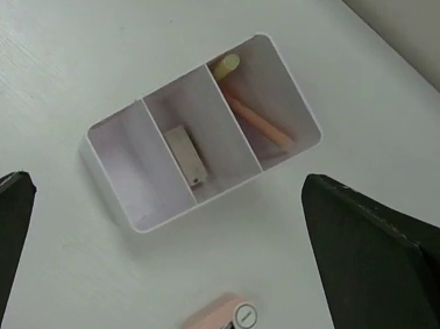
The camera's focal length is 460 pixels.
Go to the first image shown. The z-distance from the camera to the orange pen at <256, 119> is 0.39 m.
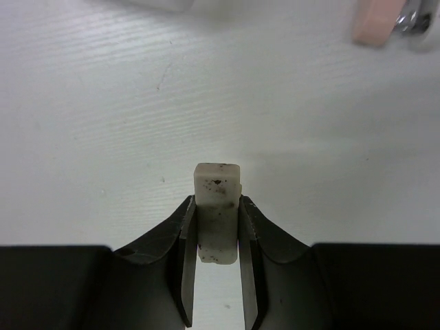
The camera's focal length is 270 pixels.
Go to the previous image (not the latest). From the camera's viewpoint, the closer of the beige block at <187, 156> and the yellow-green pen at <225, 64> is the yellow-green pen.
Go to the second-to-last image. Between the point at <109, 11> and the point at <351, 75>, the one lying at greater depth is the point at <351, 75>.
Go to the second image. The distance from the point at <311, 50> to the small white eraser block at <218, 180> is 0.11 m.
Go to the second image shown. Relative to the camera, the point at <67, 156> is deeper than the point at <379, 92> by 0.04 m.
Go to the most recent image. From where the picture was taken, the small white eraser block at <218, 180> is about 0.12 m away.
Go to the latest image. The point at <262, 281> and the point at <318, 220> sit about 0.16 m from each other.
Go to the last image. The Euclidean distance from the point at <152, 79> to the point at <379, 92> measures 0.15 m.
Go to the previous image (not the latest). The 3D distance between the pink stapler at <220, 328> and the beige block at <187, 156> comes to 0.15 m.
